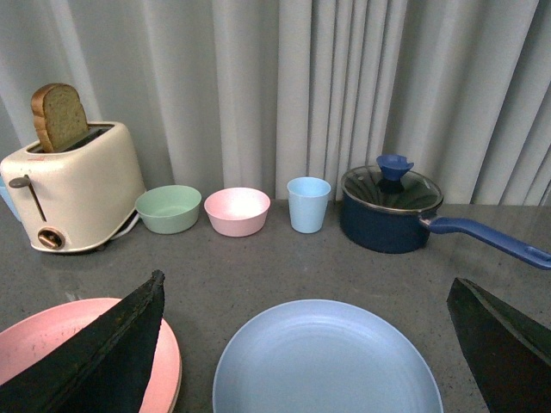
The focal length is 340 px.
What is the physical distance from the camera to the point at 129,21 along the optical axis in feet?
1.897

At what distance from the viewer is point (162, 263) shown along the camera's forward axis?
21.01 inches

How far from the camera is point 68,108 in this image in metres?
0.558

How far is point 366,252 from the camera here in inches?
22.14

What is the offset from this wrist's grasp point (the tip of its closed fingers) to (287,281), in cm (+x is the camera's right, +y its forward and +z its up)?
(1.0, 40.2, -8.2)

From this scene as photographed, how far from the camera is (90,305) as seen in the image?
415mm

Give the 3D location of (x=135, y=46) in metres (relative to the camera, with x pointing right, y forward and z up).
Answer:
(-0.247, 0.599, 0.290)

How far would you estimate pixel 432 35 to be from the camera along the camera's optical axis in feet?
1.821

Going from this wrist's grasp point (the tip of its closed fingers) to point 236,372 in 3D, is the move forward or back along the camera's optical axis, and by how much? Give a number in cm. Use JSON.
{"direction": "forward", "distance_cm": 25.8}

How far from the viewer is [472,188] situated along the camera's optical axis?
2.273 ft

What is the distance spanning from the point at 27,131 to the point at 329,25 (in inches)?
22.94

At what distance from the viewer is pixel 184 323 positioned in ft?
1.425

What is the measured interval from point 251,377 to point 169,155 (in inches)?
19.27

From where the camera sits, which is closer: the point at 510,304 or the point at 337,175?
the point at 510,304

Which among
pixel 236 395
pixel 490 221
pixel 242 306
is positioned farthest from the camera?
pixel 490 221

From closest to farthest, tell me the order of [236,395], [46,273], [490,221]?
[236,395] < [46,273] < [490,221]

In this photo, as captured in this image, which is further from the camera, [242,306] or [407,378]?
[242,306]

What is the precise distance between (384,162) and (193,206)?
35.7 cm

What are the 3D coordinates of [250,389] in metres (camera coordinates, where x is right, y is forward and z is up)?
(-0.027, 0.351, -0.184)

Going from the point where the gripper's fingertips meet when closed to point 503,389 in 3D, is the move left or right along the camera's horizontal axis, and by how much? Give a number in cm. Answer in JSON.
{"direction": "right", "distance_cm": 4.5}

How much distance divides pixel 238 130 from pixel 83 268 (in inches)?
13.52

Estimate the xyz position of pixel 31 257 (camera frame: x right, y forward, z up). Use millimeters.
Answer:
(-393, 546, -76)

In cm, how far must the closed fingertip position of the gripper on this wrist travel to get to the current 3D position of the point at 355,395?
30.9

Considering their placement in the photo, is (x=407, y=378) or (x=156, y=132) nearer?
(x=407, y=378)

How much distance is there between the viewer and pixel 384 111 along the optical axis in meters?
0.605

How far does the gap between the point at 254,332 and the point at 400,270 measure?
0.258 meters

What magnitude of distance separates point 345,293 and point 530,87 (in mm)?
472
